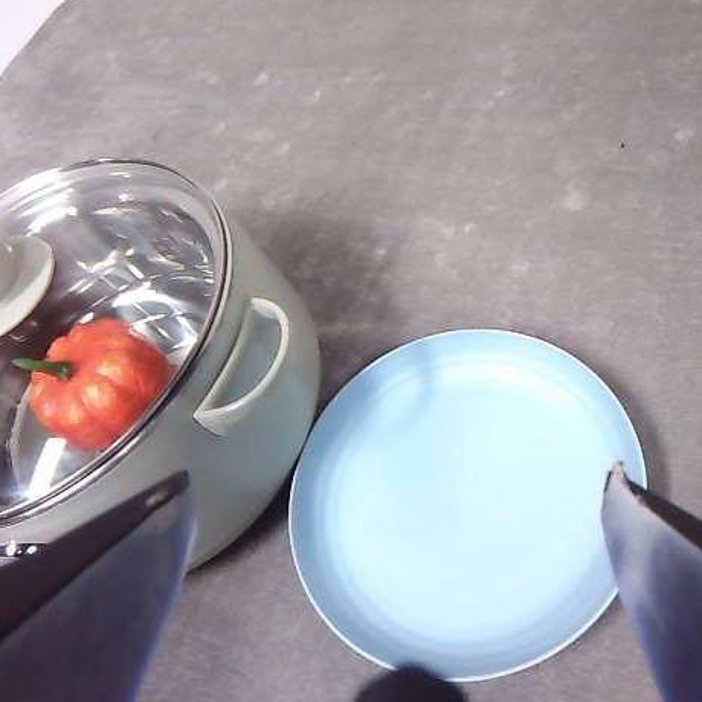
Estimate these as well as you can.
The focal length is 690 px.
Question: Find the distance between the plate near column 464, row 504 and the camera.
Answer: 39 cm

Question: How far above or below the gripper's pointing line does the plate near column 464, row 504 sit in the in-hand camera?
Answer: 15 cm down

Question: Relative to my fingertips, how far to the side is the plate near column 464, row 504?
Answer: 4 cm to the right

